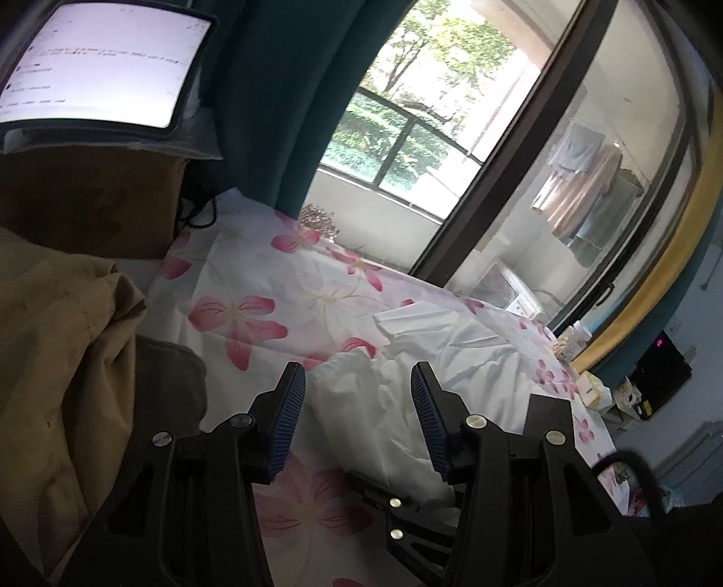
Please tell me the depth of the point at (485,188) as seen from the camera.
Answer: That's 52.0cm.
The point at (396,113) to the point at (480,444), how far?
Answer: Around 200.5cm.
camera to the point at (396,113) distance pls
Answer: About 159.1cm from the camera.
